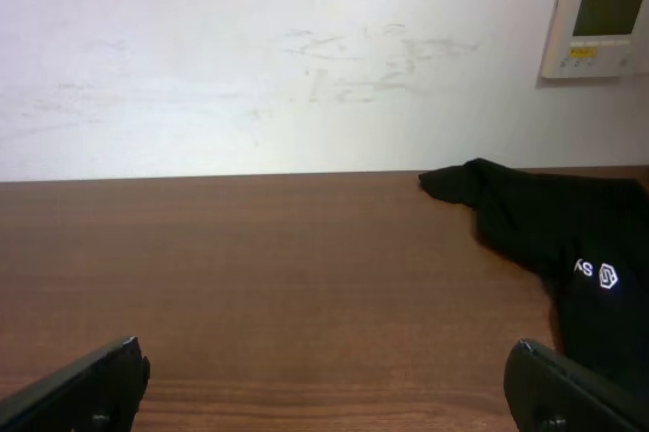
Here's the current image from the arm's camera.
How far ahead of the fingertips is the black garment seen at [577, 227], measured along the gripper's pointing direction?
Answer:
0.321 m.
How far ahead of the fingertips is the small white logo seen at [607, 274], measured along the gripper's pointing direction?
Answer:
0.225 m.
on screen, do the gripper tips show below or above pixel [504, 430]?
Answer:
Above.
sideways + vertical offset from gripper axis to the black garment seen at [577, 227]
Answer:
Right 0.282 m / down 0.122 m.
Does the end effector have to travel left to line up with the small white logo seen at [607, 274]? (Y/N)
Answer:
N.
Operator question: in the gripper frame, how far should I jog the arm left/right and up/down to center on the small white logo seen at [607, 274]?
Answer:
Right 0.254 m / down 0.123 m.
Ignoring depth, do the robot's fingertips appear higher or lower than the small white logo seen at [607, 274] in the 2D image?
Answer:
Lower.
